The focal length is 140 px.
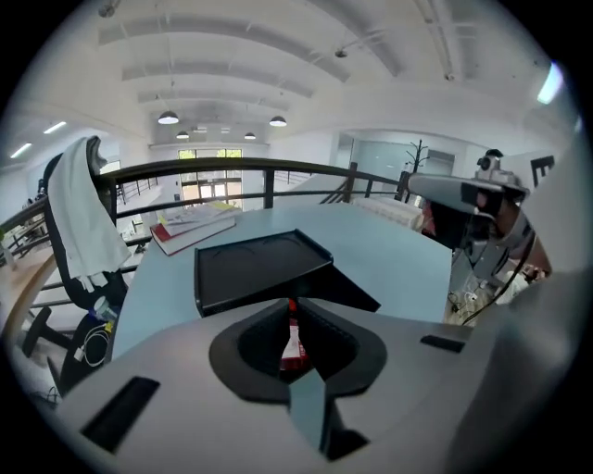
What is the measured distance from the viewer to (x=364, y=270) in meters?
0.360

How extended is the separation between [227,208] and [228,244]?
28.6 centimetres

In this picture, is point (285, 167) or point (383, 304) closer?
point (383, 304)

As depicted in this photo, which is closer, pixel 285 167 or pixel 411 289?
pixel 411 289

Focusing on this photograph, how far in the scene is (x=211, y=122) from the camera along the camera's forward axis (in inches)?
159.01

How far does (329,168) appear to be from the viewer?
3.630 ft

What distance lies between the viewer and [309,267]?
25.6cm

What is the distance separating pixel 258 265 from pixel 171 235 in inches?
12.94

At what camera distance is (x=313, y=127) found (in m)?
4.100

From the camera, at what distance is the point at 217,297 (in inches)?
6.87

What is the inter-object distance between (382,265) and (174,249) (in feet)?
2.082

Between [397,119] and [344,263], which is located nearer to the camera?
[344,263]

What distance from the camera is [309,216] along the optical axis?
0.711m

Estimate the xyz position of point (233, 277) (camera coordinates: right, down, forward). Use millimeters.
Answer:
(-101, 72, 214)

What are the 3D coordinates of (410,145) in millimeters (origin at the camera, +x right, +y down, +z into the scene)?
(3582, -2738, 3133)

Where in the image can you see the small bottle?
(294,351)

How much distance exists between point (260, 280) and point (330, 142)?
4.907 meters

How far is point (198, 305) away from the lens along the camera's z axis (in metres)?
0.155
